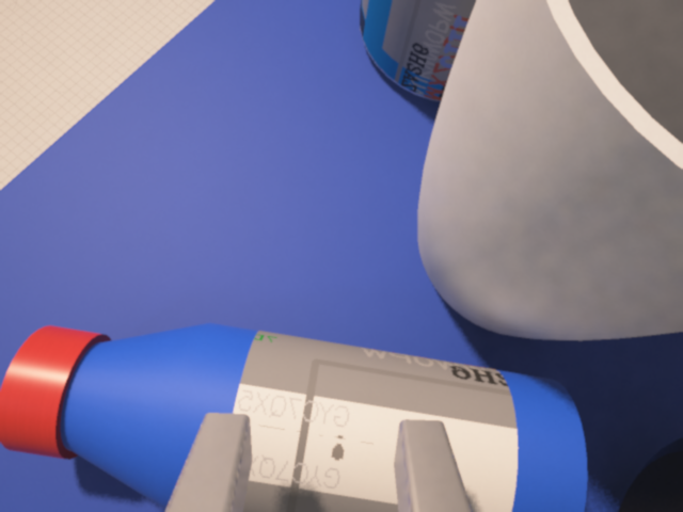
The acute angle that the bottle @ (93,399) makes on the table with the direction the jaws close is 7 deg.
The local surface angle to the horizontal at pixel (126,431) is 26 deg.
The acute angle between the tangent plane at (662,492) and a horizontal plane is 90 deg.
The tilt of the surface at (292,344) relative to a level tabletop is 61 deg.
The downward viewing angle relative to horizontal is 73 deg.
